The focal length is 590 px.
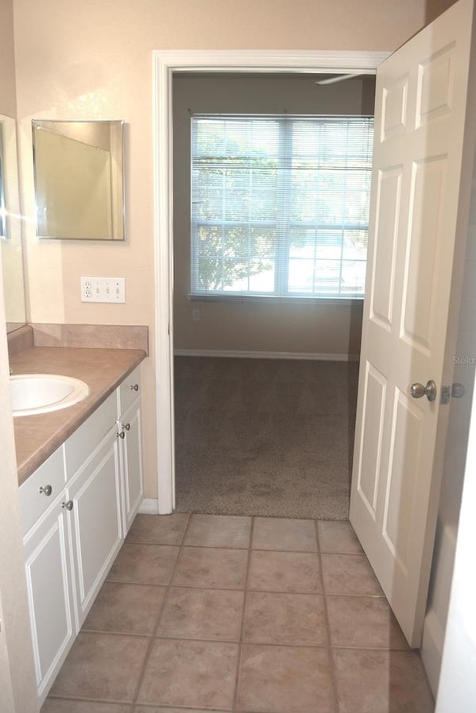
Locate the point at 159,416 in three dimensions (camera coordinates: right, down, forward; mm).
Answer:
(-375, 284, 2828)

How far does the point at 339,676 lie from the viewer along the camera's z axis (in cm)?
193

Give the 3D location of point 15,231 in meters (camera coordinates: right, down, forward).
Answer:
(-0.98, -0.55, 2.61)

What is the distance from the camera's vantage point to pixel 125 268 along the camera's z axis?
270 centimetres

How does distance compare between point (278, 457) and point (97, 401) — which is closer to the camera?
point (97, 401)

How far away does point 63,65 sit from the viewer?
2.51 m

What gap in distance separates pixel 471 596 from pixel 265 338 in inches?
214

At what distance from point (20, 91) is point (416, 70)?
163 cm

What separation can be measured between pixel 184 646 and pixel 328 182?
15.6 feet

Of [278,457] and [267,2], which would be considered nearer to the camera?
[267,2]

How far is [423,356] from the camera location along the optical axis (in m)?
1.93

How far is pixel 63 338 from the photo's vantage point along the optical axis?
2756 mm

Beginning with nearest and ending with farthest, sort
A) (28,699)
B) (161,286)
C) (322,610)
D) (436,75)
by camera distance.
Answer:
(28,699) < (436,75) < (322,610) < (161,286)

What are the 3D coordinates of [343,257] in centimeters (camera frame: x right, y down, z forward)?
(106, -100, 596)

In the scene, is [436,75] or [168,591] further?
[168,591]

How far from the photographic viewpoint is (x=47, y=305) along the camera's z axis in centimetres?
274

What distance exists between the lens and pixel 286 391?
5098 mm

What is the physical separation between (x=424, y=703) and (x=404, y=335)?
119cm

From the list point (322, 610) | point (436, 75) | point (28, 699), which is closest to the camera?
point (28, 699)

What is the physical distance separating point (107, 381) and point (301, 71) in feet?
5.06

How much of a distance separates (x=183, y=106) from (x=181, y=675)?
5.11m

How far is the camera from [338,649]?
6.74ft

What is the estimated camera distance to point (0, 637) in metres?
1.13
